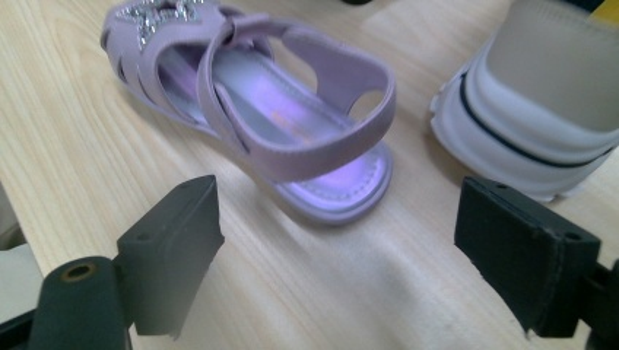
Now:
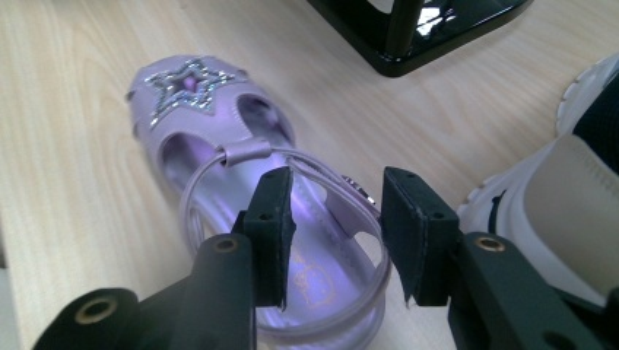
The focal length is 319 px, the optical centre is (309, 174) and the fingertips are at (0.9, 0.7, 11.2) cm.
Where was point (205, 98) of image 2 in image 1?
[188, 12]
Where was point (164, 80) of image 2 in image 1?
[141, 9]
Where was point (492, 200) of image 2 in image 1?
[460, 77]
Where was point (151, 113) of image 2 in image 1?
[136, 38]
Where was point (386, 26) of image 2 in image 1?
out of view
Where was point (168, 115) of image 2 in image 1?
[156, 34]
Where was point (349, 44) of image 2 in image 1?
out of view
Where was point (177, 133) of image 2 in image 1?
[170, 44]
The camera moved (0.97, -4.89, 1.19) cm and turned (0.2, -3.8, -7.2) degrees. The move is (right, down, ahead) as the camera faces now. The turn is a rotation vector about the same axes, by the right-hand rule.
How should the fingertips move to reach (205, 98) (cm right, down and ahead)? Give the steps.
Same point in image 1: (188, 12)
Lens distortion: small
With the camera's turn undone = (188, 12) rotated by (-0.2, 3.8, 7.2) degrees = (232, 4)
Disparity in y = 4 - 98 = -94 px
Pixels from centre = 4 - 174 = -170 px
Depth = (focal length * move down - pixels from centre * move ahead) / disparity = (319 * (-4.89) - (-170) * 1.19) / (-94) = (-1559.91 - (-202.3)) / (-94) = -1357.61 / (-94) = 14.4 cm
Right of the camera = (x - centre x) * depth / focal length = (205 - 309) * 14.4 / 319 = -4.7 cm
Down from the camera = (y - centre y) * depth / focal length = (98 - 174) * 14.4 / 319 = -3.4 cm
From the fingertips = (right, down, depth) - fingertips = (-4.7, -3.4, 14.4) - (0.9, 0.7, 11.2) = (-5.6, -4.1, 3.2) cm
Between the fingers? no
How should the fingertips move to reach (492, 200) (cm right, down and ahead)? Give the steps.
Same point in image 1: (460, 77)
Lens distortion: small
With the camera's turn undone = (460, 77) rotated by (-0.2, 3.8, 7.2) degrees = (498, 96)
Disparity in y = 96 - 200 = -104 px
Pixels from centre = 96 - 174 = -78 px
Depth = (focal length * move down - pixels from centre * move ahead) / disparity = (319 * (-4.89) - (-78) * 1.19) / (-104) = (-1559.91 - (-92.82)) / (-104) = -1467.09 / (-104) = 14.1 cm
Right of the camera = (x - centre x) * depth / focal length = (492 - 309) * 14.1 / 319 = 8.1 cm
Down from the camera = (y - centre y) * depth / focal length = (200 - 174) * 14.1 / 319 = 1.1 cm
From the fingertips = (right, down, depth) - fingertips = (8.1, 1.1, 14.1) - (0.9, 0.7, 11.2) = (7.2, 0.4, 2.9) cm
Between the fingers? no
